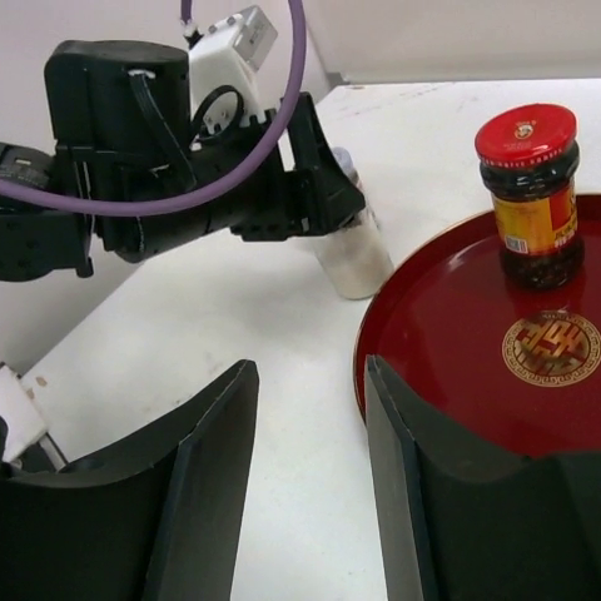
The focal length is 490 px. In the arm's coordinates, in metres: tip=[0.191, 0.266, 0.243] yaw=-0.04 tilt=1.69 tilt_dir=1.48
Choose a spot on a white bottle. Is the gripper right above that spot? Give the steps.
White bottle: pixel (353, 257)
Going straight down, the gripper lands at: (465, 590)
Error right in the picture ≈ -0.033 m
Error up in the picture ≈ 0.261 m
Picture right, in the arm's axes = (cos(yaw), sin(yaw)) = (cos(-0.04), sin(-0.04)) = (0.999, -0.040)
Picture up, in the arm's axes = (-sin(yaw), cos(yaw)) = (0.040, 0.999)
Move = error right · picture right + error up · picture up = -0.033 · (0.999, -0.040) + 0.261 · (0.040, 0.999) = (-0.023, 0.262) m
Goal = tip + move = (0.191, 0.266) + (-0.023, 0.262) = (0.168, 0.528) m
Length of the move = √((-0.023)² + 0.262²) = 0.263 m
Lined up (within 0.02 m)? 0.263 ≥ 0.02, so no
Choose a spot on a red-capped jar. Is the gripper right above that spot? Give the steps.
Red-capped jar: pixel (529, 150)
Going straight down, the gripper lands at: (465, 590)
Error right in the picture ≈ 0.116 m
Error up in the picture ≈ 0.203 m
Picture right, in the arm's axes = (cos(yaw), sin(yaw)) = (cos(-0.04), sin(-0.04)) = (0.999, -0.040)
Picture up, in the arm's axes = (-sin(yaw), cos(yaw)) = (0.040, 0.999)
Move = error right · picture right + error up · picture up = 0.116 · (0.999, -0.040) + 0.203 · (0.040, 0.999) = (0.124, 0.198) m
Goal = tip + move = (0.191, 0.266) + (0.124, 0.198) = (0.315, 0.464) m
Length of the move = √(0.124² + 0.198²) = 0.234 m
Lined up (within 0.02 m)? 0.234 ≥ 0.02, so no
